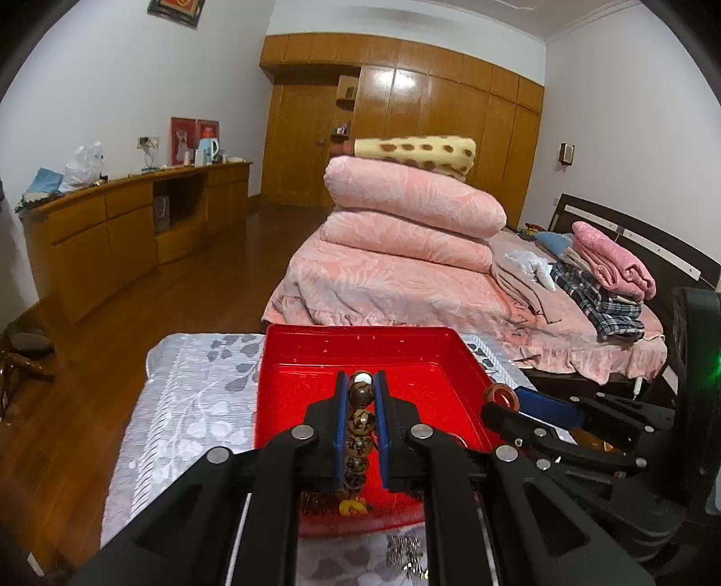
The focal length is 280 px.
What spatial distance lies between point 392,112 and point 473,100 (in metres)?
1.015

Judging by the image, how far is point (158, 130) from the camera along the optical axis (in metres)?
1.383

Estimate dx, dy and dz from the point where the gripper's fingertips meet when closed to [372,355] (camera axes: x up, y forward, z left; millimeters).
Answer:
(-30, 236, -16)

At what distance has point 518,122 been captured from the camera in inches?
95.58

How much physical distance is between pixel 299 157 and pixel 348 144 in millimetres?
2967

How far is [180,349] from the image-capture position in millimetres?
331

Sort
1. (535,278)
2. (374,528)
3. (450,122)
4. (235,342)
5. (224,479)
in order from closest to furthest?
(224,479) < (374,528) < (235,342) < (535,278) < (450,122)

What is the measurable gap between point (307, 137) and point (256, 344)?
3.677m

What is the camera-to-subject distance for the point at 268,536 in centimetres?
4.0

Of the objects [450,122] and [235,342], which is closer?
[235,342]

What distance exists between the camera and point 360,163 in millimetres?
826

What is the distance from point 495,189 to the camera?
2902 millimetres

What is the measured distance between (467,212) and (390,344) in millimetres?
677

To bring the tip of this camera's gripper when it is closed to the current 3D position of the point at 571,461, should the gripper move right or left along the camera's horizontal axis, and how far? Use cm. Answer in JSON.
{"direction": "right", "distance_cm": 9.3}

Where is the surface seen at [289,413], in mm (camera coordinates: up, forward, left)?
(-119, 288, 80)

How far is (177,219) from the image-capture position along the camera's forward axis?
1690mm

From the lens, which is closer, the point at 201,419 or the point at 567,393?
the point at 201,419

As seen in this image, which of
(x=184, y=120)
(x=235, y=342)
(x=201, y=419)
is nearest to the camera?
(x=201, y=419)

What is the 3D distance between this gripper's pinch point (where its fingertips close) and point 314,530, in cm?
13.8

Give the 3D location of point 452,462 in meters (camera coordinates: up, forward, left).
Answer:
(-0.042, 0.063, -0.025)

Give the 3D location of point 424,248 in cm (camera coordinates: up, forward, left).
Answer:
(19.9, 91.0, -21.5)

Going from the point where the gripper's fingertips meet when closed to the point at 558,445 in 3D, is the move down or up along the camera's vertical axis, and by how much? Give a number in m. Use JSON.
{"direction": "down", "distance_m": 0.030}

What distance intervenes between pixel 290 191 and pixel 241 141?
1.058 meters

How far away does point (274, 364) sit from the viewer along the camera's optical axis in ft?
1.093

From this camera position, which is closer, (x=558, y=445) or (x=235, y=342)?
(x=558, y=445)

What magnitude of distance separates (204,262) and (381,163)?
1.418 m

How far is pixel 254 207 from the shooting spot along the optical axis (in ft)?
10.521
